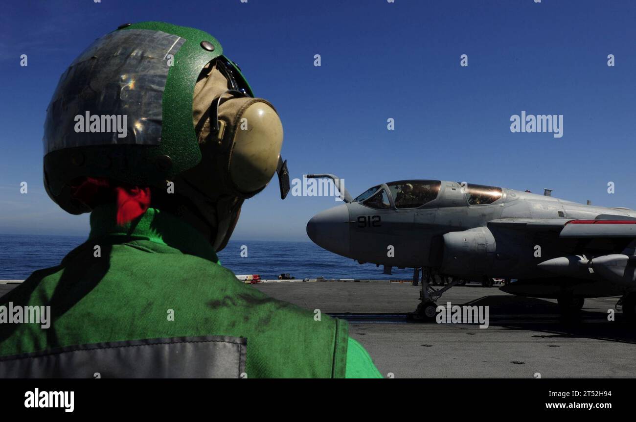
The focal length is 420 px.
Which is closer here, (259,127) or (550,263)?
(259,127)

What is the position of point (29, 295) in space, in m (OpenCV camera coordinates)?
(-0.92, 0.27, 1.33)

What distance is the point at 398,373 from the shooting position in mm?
7555

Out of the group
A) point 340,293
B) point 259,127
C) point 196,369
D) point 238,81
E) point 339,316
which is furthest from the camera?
point 340,293

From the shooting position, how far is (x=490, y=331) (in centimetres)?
1236

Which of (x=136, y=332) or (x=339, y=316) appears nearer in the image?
(x=136, y=332)

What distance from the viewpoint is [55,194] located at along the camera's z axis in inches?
70.3

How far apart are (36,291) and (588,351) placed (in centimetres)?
1153

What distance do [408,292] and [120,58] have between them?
22.9 meters

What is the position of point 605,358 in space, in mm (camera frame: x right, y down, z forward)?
(6289, 3227, 9125)

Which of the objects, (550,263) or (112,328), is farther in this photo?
(550,263)

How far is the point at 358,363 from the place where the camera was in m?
1.16

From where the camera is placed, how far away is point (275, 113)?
173 cm

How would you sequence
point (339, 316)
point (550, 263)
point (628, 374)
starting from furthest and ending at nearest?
point (339, 316) > point (550, 263) > point (628, 374)

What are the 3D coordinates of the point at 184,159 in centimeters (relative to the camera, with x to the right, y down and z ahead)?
(-50, -19, 156)

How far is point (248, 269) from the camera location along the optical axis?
61781mm

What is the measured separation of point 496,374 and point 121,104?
807 cm

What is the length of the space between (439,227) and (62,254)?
68.3 meters

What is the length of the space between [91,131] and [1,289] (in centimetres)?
2367

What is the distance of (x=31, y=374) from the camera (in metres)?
1.19

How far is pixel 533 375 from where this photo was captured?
24.6ft

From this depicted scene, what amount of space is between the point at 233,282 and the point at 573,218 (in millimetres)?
15959

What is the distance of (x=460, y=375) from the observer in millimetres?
7488
